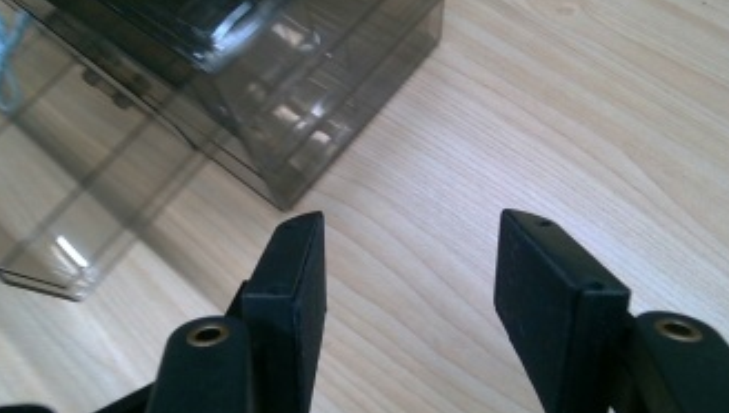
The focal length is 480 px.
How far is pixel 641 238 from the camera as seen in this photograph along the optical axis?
22.2 centimetres

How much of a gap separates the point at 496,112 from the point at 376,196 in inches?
3.12

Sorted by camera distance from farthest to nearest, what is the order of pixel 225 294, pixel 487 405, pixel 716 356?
pixel 225 294, pixel 487 405, pixel 716 356

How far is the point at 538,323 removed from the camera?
8.1 centimetres

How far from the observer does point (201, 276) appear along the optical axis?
231mm

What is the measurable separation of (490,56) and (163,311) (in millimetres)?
216

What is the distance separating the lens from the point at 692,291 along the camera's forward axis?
0.211 meters

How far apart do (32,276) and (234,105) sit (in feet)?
0.265

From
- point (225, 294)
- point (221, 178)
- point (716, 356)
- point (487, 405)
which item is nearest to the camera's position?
point (716, 356)

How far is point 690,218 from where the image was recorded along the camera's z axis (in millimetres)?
224

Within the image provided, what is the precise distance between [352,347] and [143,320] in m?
0.098

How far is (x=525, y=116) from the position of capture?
0.830ft

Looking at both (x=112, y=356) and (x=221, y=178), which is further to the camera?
(x=221, y=178)

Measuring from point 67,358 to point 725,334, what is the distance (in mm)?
291

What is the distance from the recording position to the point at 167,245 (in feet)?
0.781

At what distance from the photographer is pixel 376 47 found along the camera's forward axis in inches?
8.51

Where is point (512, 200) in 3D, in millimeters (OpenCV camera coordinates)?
(72, -3, 235)

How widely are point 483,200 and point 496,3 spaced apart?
129mm

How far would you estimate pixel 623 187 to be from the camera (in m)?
0.233

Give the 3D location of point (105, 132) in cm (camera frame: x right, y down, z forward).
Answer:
(-14.3, -4.1, 26.9)

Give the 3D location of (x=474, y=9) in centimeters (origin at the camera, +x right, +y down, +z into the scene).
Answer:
(6.5, -11.6, 28.5)

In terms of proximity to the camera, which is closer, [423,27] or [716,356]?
[716,356]

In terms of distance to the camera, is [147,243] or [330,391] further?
[147,243]
